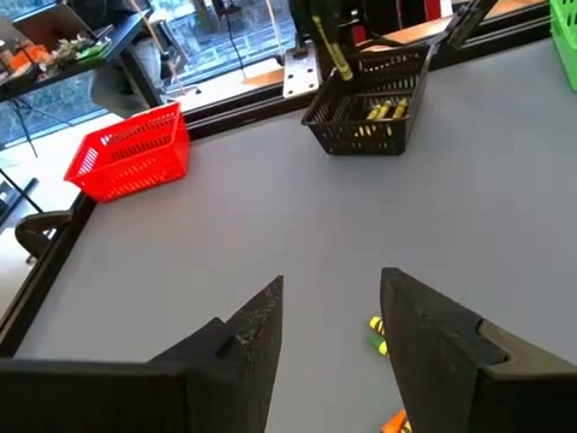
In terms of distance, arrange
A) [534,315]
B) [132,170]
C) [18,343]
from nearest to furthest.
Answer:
[534,315] < [18,343] < [132,170]

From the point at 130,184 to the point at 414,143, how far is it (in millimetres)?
349

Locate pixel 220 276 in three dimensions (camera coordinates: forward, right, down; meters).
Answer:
(0.356, -0.062, 0.054)

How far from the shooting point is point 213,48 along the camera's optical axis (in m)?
2.884

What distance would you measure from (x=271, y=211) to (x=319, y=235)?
0.069 meters

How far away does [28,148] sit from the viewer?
324.2cm

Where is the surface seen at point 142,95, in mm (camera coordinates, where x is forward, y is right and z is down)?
(2065, -777, -643)

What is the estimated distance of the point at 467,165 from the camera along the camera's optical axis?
364 millimetres

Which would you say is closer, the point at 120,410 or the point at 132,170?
the point at 120,410

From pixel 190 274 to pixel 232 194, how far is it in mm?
115

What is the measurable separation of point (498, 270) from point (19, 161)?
3.696 metres

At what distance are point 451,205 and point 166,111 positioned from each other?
39.8 centimetres

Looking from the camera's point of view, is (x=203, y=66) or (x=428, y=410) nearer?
(x=428, y=410)

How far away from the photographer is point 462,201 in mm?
334

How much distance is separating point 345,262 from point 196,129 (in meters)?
0.346

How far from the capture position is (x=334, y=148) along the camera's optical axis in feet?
1.404

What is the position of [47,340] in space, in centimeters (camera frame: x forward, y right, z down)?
(36.0, -22.6, 11.7)

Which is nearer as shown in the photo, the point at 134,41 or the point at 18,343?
the point at 18,343

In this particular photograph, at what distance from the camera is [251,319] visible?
7.5 cm

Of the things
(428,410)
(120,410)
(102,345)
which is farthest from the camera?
(102,345)

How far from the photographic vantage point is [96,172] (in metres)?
0.480

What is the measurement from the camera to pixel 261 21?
9.307ft

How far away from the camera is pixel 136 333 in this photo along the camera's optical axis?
0.335m
